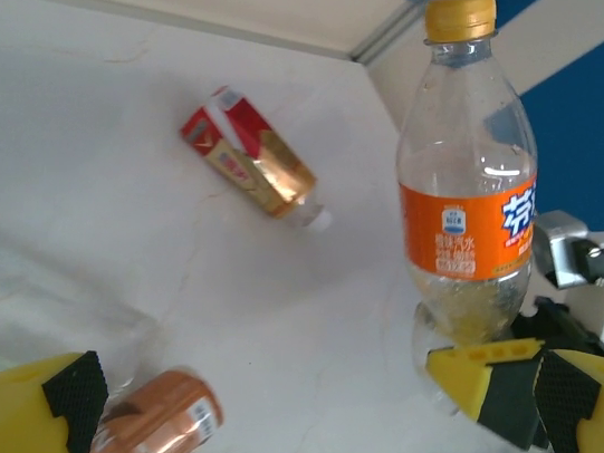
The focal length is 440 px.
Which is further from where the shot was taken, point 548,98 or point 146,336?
point 548,98

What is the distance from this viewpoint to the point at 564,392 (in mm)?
84

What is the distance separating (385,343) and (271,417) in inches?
7.34

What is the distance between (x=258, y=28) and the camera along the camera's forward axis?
64.9 cm

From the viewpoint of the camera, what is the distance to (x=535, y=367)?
0.237 meters

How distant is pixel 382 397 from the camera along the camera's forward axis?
0.485 metres

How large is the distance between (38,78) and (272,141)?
21.7cm

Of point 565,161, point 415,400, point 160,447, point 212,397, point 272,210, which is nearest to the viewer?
point 160,447

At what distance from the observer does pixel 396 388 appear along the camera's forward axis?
50.3cm

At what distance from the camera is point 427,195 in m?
0.217

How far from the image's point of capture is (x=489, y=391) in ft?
0.799

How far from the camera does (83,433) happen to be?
3.53 inches

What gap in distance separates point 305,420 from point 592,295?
264 millimetres

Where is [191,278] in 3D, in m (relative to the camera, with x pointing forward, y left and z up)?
(0.398, 0.099, -0.046)

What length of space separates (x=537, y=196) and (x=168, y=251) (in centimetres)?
58.9

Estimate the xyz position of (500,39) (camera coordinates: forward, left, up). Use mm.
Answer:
(696, -325, 306)

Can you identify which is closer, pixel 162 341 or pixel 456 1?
pixel 456 1

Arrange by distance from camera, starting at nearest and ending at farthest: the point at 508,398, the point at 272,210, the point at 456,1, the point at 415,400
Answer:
the point at 456,1, the point at 508,398, the point at 272,210, the point at 415,400

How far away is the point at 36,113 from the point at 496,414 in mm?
408

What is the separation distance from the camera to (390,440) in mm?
465

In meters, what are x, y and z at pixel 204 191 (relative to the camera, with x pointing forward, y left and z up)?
(0.449, 0.099, 0.036)

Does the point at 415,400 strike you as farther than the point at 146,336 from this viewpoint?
Yes

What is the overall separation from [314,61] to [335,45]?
110 mm
